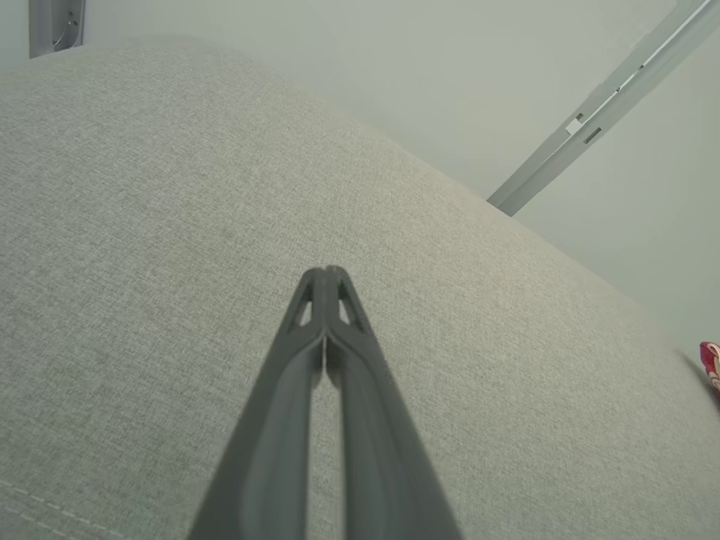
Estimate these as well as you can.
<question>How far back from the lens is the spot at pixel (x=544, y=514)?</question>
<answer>9.0 inches</answer>
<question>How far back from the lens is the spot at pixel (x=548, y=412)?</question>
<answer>10.8 inches</answer>
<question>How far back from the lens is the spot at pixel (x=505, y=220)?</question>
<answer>19.2 inches</answer>
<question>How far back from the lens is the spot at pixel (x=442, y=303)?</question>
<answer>11.3 inches</answer>
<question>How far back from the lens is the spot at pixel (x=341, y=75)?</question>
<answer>27.8 inches</answer>
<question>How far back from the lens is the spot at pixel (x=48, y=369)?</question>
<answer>5.4 inches</answer>
